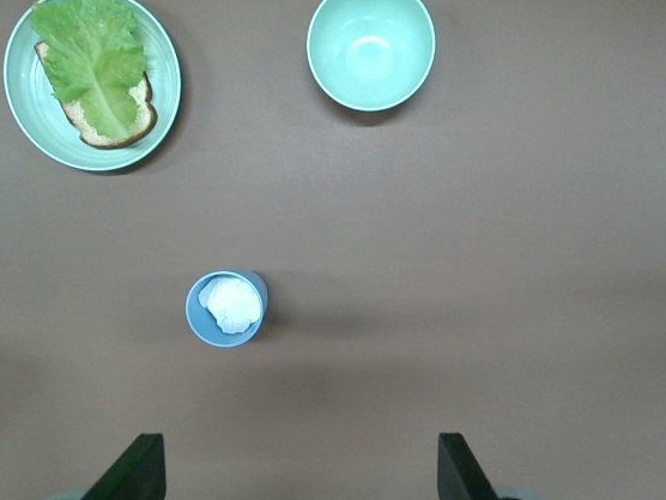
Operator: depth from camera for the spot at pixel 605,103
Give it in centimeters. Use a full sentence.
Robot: The z-distance from the camera to the spot at pixel 605,103 is 54.5 centimeters.
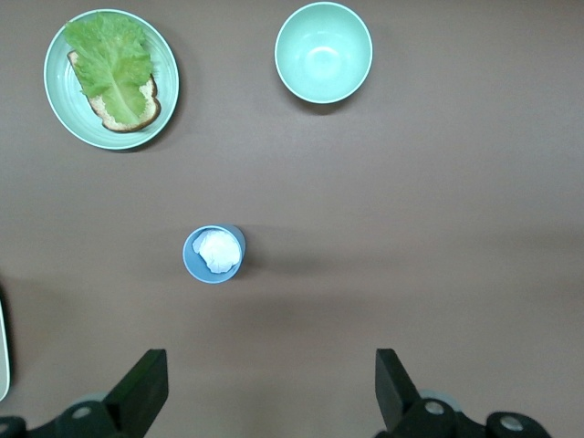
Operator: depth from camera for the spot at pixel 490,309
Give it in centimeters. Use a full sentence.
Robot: The z-distance from the camera to the spot at pixel 490,309 is 58.2 centimeters.
